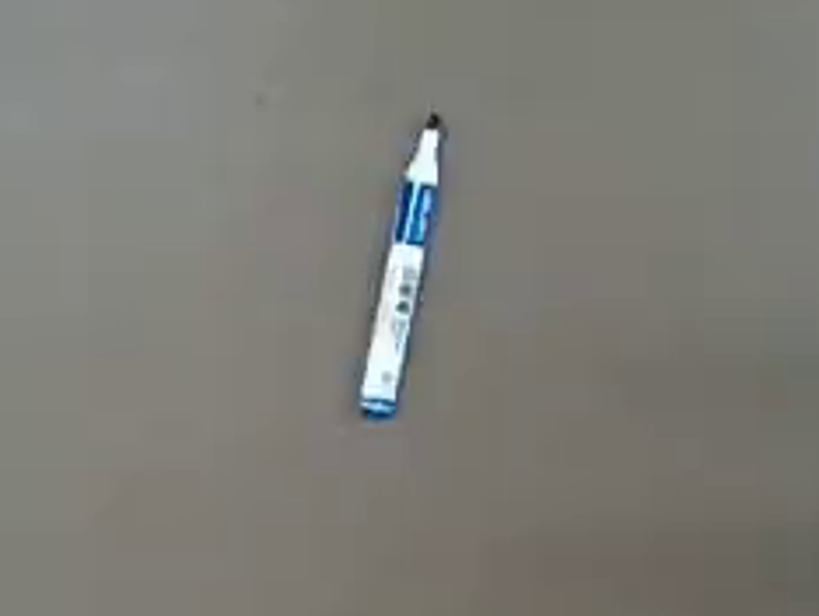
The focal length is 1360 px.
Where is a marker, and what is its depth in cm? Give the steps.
Location: (418, 194)
Edges: (375, 418), (433, 116)
Size in pixels = √((433 - 375)² + (418 - 116)²) = 308 px
Physical size ≈ 13.6 cm
Depth = focal length · physical size / size in pixels = 1360 · 13.6 / 308 = 60.1 cm
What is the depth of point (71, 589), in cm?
64.3
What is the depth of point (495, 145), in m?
0.60
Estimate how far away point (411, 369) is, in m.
0.62
